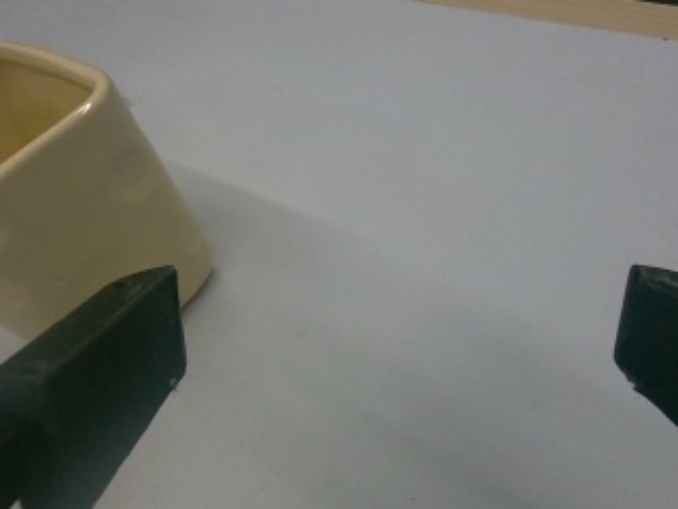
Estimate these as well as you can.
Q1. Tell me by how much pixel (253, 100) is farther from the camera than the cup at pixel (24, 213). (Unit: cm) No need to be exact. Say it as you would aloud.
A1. nineteen centimetres

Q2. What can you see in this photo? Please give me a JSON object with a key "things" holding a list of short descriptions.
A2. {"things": ["glossy cream-yellow container with an open top", "two dark gripper fingers", "white surface", "light wood-coloured edge at the top right"]}

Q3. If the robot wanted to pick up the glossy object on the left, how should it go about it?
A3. Gently, as it may be breakable ceramic.

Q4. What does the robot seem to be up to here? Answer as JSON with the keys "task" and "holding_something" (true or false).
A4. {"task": "possibly approaching or moving away from the cream-yellow container with an open gripper", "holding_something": false}

